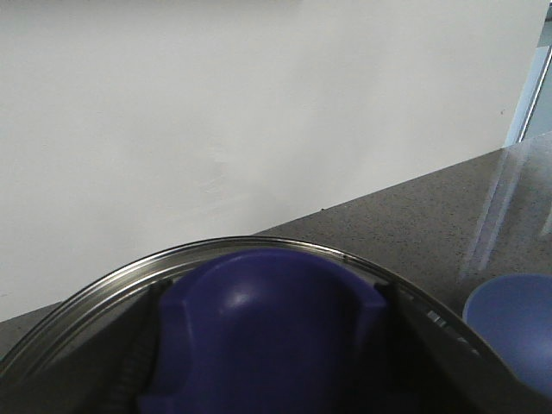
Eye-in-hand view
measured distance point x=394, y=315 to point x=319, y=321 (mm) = 20
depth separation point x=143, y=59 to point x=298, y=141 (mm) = 123
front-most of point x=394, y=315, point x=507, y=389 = point x=507, y=389
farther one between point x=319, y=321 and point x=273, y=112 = point x=273, y=112
